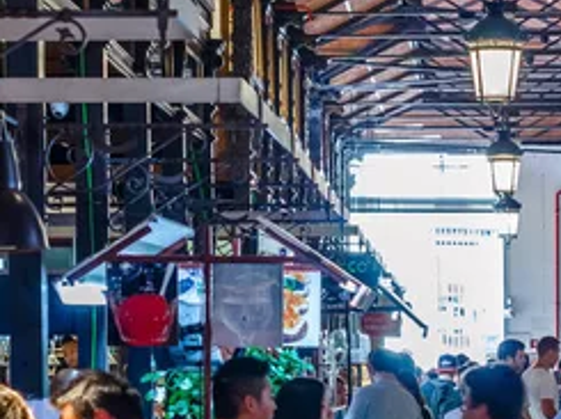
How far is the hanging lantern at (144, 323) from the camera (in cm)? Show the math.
Edges: (113, 316), (174, 316)
Actual size ~ 30.4 cm
Apparent size = 174 - 113 = 61 px
Focal length ~ 2250 px
Distance from the camera = focal length * actual size / apparent size = 2250 * 30.4 / 61 = 1121.3 cm
